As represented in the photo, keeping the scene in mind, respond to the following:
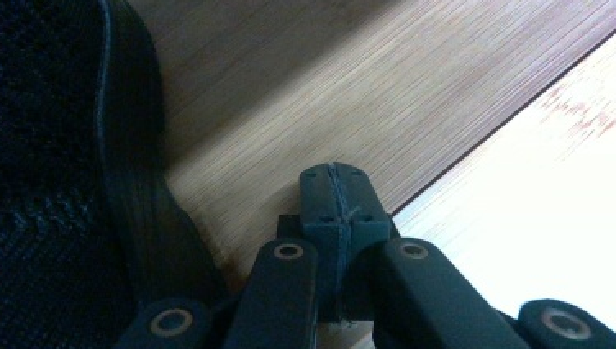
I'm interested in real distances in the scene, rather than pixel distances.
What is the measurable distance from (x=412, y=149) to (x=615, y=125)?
0.060 meters

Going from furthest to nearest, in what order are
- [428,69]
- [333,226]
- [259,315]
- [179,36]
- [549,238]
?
[179,36] → [428,69] → [549,238] → [333,226] → [259,315]

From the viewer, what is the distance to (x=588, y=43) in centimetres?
11.9

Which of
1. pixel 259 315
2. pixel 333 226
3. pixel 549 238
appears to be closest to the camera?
pixel 259 315

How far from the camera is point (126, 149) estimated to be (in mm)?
95

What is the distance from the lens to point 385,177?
117 millimetres

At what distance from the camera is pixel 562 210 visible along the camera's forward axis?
0.347ft

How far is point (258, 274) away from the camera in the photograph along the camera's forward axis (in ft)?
0.216

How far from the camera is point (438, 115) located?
0.396ft

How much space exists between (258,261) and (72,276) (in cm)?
5.1

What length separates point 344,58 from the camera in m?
0.135

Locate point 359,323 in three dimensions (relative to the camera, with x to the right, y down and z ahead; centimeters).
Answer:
(1.3, 3.8, 8.9)

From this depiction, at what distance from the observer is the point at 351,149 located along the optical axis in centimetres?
12.2

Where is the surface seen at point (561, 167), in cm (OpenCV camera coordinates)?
(7.6, -0.2, 10.9)

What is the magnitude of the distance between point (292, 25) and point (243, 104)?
39 millimetres

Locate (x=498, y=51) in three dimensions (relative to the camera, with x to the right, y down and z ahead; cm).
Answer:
(6.5, -4.2, 12.4)

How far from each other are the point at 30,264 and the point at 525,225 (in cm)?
13.4

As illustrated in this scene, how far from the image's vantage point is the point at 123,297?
0.277ft

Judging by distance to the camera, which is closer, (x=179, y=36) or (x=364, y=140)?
(x=364, y=140)

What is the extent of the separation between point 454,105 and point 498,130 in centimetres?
1.6

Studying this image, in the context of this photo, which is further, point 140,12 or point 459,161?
point 140,12

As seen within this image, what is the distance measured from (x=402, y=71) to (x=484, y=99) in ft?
0.095

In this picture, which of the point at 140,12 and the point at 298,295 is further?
the point at 140,12
